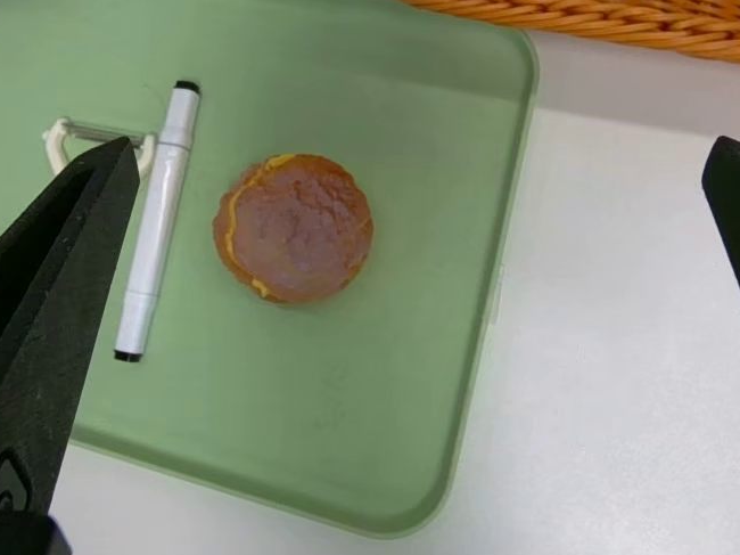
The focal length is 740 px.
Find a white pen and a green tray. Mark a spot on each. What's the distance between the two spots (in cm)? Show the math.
White pen: pixel (173, 141), depth ~ 40.4 cm
Green tray: pixel (289, 403), depth ~ 37.8 cm
Offset in the image plane ~ 15.1 cm
Depth offset = 40.4 - 37.8 = 2.6 cm
Distance = sqrt(offset in the image plane**2 + depth offset**2) = sqrt(15.1**2 + 2.6**2) = 15.3 cm
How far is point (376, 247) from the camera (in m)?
0.387
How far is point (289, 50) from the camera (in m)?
0.419
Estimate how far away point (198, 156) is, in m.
0.414
